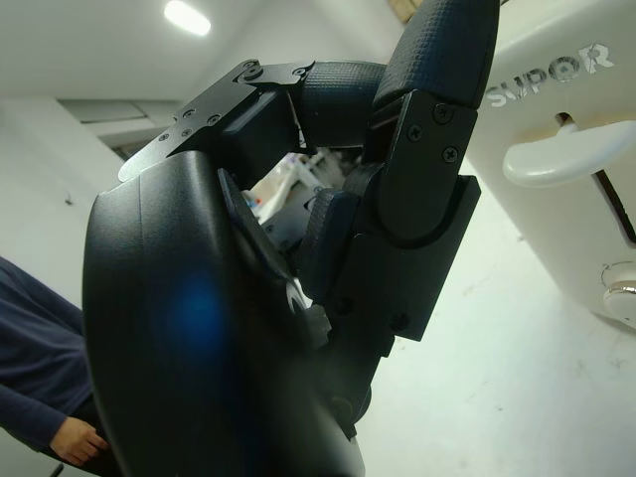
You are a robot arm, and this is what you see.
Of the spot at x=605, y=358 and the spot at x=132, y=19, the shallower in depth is the spot at x=605, y=358.
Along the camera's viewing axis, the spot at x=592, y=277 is 0.5 ft out.
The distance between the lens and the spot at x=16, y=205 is 5.3 ft.
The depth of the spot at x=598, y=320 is 0.5 ft.
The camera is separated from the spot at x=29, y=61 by 5.8 ft.
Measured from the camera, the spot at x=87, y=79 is 7.3 ft away.
